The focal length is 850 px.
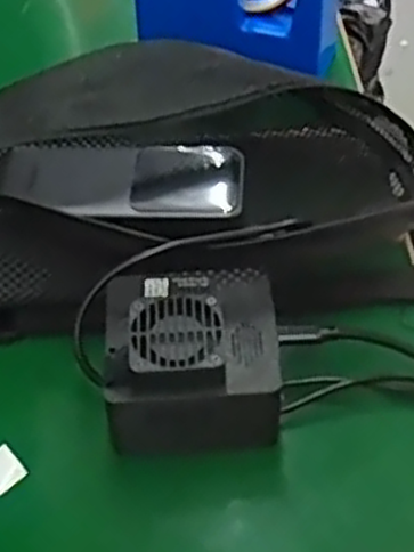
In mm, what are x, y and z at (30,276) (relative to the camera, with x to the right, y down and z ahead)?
(-88, 0, 431)

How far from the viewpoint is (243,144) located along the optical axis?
1.797 feet

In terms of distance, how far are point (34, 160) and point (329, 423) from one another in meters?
0.199

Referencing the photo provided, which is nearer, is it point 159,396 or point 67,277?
point 159,396

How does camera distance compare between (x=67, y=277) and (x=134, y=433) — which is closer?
(x=134, y=433)

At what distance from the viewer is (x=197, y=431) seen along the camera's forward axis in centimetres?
38.6

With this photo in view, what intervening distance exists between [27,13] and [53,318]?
33.4 centimetres

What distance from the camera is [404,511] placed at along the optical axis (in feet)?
1.251

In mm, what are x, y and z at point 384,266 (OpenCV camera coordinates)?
(97, -5, 463)

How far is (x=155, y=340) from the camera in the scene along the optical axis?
1.197 feet

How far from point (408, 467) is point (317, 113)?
23.4 centimetres

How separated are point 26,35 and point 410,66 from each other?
136.1cm

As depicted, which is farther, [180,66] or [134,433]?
[180,66]

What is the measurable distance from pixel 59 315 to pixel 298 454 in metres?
0.139

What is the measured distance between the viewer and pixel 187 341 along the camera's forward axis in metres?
0.364

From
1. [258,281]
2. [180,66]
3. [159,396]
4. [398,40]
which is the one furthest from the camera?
[398,40]

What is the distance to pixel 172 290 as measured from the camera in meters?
0.399

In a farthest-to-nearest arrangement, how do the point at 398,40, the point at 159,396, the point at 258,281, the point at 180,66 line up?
the point at 398,40
the point at 180,66
the point at 258,281
the point at 159,396

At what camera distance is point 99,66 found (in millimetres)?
493

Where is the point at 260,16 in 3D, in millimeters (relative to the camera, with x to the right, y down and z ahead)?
(36, -175, 578)

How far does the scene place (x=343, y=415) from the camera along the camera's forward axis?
0.403 meters

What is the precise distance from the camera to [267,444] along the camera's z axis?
39.5 centimetres

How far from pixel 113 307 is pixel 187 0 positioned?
0.258 metres
